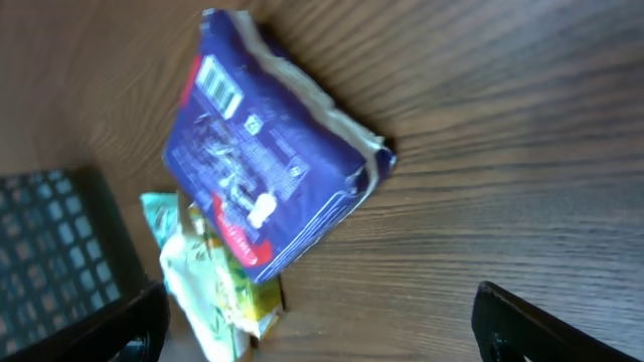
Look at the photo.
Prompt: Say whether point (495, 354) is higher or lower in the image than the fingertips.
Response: lower

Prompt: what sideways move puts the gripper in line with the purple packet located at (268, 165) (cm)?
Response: left 2.8 centimeters

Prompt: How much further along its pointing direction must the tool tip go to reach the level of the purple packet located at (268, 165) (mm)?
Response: 91 millimeters

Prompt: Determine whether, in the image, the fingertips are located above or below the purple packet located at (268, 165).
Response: below

